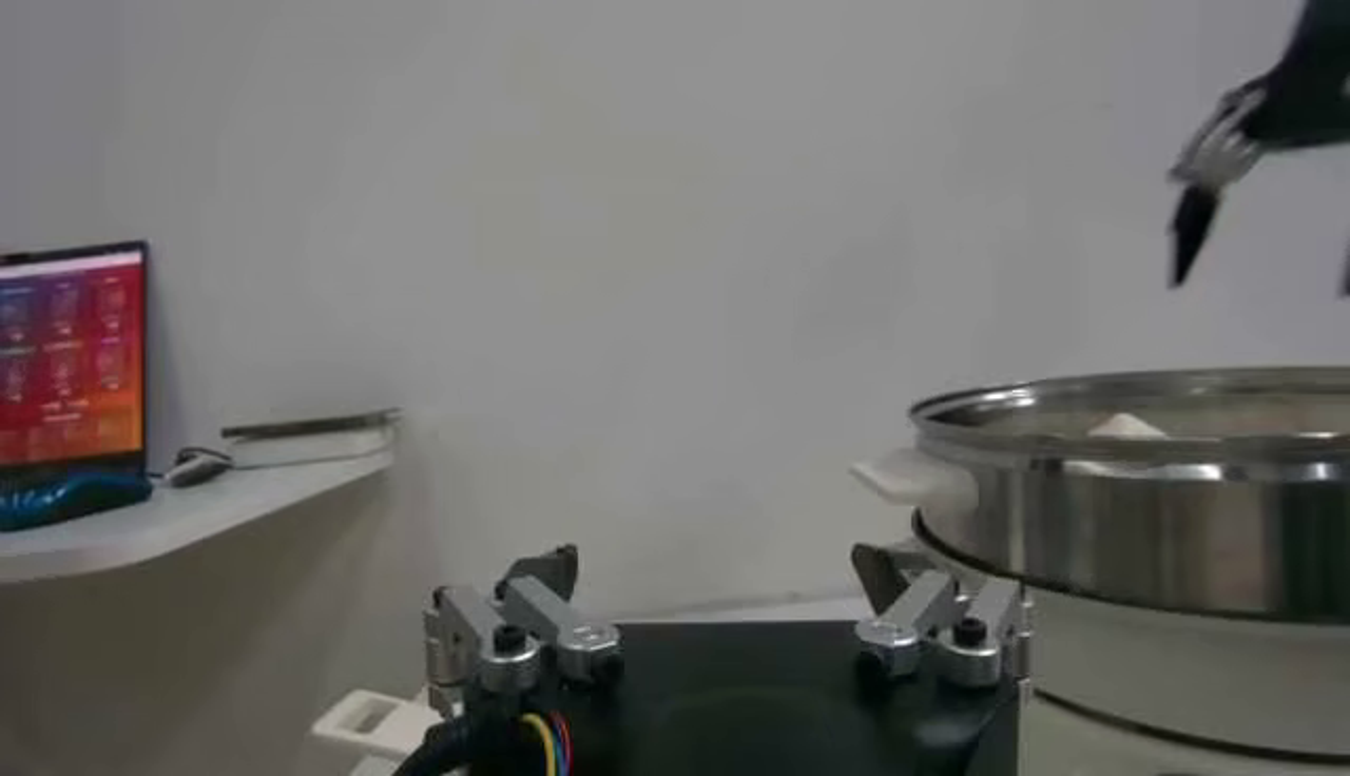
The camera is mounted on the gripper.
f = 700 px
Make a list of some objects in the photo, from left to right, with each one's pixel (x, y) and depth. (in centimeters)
- laptop: [72, 323]; 69.0 cm
- computer mouse: [190, 469]; 59.8 cm
- silver steamer pot: [1180, 538]; 26.9 cm

